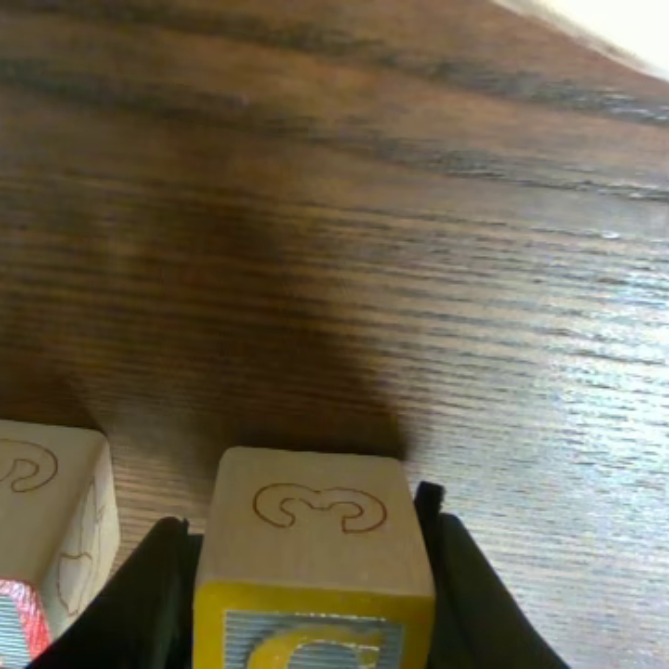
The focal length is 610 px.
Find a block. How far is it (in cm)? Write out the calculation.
Location: (313, 573)
Edges: (201, 558), (428, 558)
Span in pixels = 428 - 201 = 227 px
Physical span ≈ 2.9 cm
Depth = focal length · physical span / span in pixels = 610 · 2.9 / 227 = 7.8 cm
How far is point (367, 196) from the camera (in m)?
0.079
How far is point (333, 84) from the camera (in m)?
0.072
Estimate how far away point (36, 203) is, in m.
0.084
